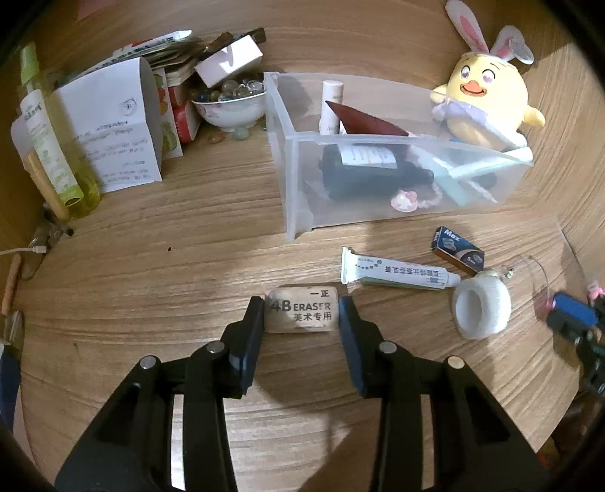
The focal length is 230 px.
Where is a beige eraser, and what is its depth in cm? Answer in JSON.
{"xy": [293, 310], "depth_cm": 12.1}
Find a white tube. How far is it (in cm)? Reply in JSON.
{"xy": [356, 267], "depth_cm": 13.9}
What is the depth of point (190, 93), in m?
0.203
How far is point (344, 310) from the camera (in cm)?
10.6
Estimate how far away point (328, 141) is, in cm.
10.4
